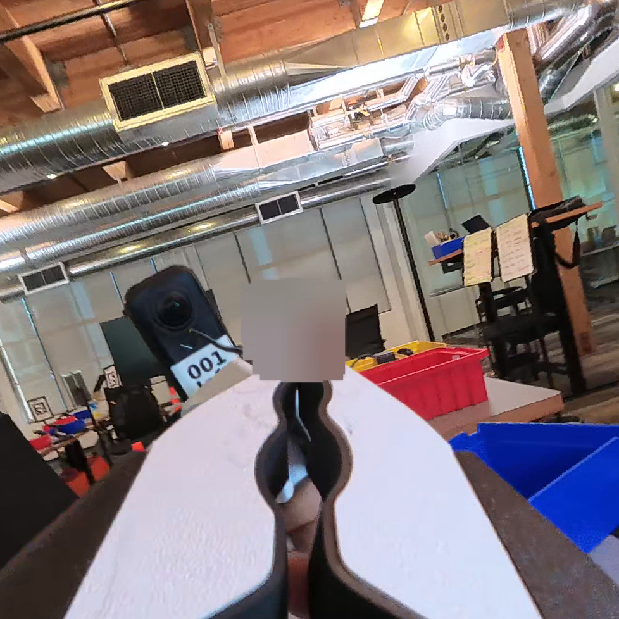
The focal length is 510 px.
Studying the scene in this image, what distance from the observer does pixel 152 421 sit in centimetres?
473.0

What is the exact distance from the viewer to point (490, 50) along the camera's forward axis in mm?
4678

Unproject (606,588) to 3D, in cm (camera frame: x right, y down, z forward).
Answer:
(4.1, 3.9, 6.4)

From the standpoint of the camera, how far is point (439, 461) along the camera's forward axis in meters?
0.089

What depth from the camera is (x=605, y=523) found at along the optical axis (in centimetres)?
50.2

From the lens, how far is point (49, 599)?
62 mm

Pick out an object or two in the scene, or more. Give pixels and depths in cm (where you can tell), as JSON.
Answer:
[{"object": "cord", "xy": [213, 337]}, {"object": "blue bin", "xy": [552, 470]}, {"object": "red bin", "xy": [426, 371], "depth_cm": 99.3}]

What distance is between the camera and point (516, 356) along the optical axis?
4.119 metres

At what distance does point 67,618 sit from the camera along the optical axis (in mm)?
59

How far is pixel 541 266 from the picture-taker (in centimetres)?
345.5
